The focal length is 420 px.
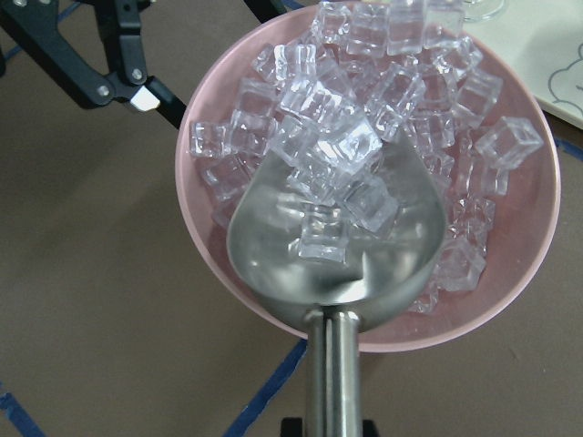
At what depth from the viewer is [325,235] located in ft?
0.551

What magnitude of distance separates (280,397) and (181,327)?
0.273 ft

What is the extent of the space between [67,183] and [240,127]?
0.196 m

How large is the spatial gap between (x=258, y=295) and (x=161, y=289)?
0.177 meters

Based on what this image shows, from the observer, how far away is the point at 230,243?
164mm

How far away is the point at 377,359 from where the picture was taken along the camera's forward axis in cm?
27.7

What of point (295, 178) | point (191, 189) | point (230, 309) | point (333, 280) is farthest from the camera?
point (230, 309)

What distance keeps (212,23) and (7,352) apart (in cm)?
33.5

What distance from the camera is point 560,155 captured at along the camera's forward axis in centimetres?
32.7

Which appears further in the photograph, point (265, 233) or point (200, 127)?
point (200, 127)

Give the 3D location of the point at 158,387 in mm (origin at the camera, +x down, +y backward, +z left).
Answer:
(113, -280, 89)

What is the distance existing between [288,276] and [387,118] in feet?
0.343

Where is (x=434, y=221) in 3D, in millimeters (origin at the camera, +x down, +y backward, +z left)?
(2, -165, -56)

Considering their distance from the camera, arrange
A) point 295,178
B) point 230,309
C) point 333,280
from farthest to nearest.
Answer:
point 230,309 → point 295,178 → point 333,280

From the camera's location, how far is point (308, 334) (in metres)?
0.138

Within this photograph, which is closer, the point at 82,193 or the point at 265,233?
the point at 265,233

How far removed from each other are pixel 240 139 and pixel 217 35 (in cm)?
22.2

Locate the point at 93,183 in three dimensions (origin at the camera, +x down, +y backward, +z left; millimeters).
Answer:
(-28, -350, 165)

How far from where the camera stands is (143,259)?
0.318 meters

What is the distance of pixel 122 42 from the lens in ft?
0.677

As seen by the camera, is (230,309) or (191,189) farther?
(230,309)

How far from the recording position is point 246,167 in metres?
0.243

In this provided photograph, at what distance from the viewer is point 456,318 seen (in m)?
0.208
